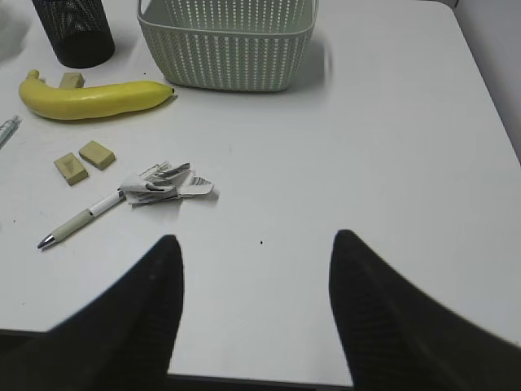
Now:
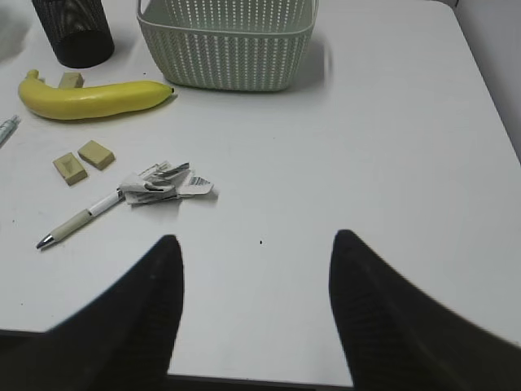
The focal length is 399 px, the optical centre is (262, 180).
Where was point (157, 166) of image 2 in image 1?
[158, 166]
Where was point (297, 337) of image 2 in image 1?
[297, 337]
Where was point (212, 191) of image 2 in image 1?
[212, 191]
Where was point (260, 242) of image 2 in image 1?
[261, 242]
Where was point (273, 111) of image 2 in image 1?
[274, 111]
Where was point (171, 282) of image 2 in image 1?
on the gripper
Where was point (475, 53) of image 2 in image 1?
[474, 53]
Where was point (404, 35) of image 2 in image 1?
[405, 35]
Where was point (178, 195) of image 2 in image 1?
[179, 195]
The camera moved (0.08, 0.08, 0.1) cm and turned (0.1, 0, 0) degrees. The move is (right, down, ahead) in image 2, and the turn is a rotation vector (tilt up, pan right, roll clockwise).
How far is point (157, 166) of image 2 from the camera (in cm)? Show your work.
Same point in image 1: (158, 166)
Lens distortion: small
Without the rotation = (158, 166) rotated by (-0.1, 0, 0) degrees = (158, 167)
Parallax in x = 158 - 157 = 1 px, too small to triangulate
Depth ≈ 43.3 cm
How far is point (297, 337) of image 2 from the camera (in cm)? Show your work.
Same point in image 1: (297, 337)
Lens distortion: small
Without the rotation = (297, 337) rotated by (-0.1, 0, 0) degrees = (297, 338)
Parallax in y = 338 - 337 = 1 px, too small to triangulate
Depth ≈ 32.6 cm
